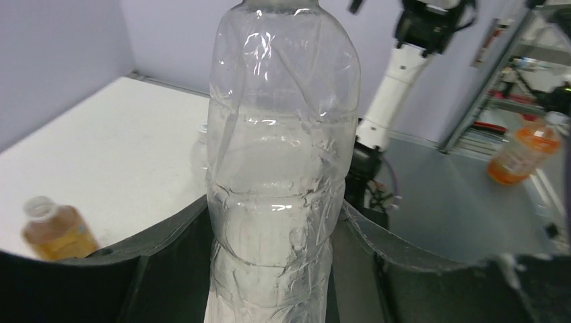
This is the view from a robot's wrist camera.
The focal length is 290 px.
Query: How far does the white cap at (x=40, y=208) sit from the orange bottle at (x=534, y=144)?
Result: 96.4cm.
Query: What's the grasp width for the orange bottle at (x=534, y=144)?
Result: 9.0cm.
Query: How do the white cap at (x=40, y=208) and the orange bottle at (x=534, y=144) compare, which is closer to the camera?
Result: The white cap.
